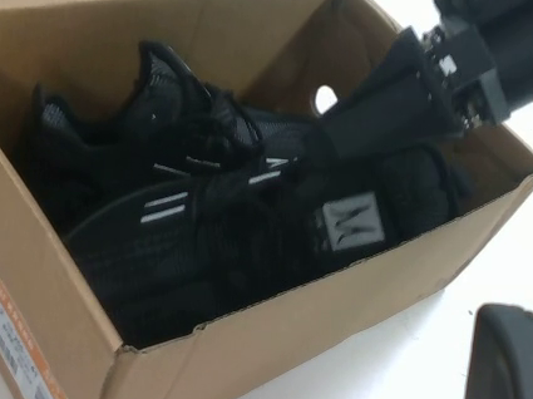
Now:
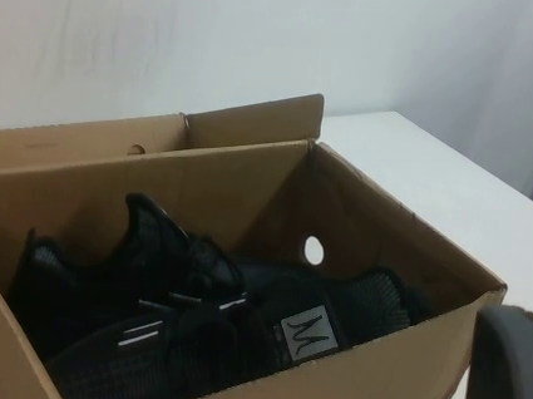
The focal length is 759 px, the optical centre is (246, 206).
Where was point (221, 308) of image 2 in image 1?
[251, 181]
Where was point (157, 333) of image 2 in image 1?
[183, 208]
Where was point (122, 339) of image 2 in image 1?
[144, 214]
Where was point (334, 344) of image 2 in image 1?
[380, 237]
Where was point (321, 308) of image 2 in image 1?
[370, 195]
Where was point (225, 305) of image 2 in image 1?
[255, 178]
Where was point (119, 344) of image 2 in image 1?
[142, 220]
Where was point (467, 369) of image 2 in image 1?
[487, 244]
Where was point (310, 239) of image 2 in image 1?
[323, 88]
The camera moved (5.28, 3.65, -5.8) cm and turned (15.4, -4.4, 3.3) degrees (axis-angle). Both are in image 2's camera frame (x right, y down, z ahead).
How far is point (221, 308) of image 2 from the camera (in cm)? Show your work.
Match in image 1: (251, 181)
Lens distortion: small
With the camera's turn undone = (251, 181) rotated by (-15.4, 4.4, -3.3) degrees = (315, 387)
Shift in x = 315 - 221 = 94 px
Pixels from centre = 315 - 246 = 69 px
Depth = (focal length × move right - pixels from centre × move ahead) / shift = (759 × 5.28 - 69 × (-5.8)) / 94 = (4007.52 - (-400.2)) / 94 = 4407.72 / 94 = 46.9 cm
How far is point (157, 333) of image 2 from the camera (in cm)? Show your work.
Match in image 1: (183, 208)
Lens distortion: small
With the camera's turn undone = (183, 208) rotated by (-15.4, 4.4, -3.3) degrees = (247, 419)
Shift in x = 247 - 157 = 90 px
Pixels from centre = 247 - 246 = 1 px
Depth = (focal length × move right - pixels from centre × move ahead) / shift = (759 × 5.28 - 1 × (-5.8)) / 90 = (4007.52 - (-5.8)) / 90 = 4013.32 / 90 = 44.6 cm
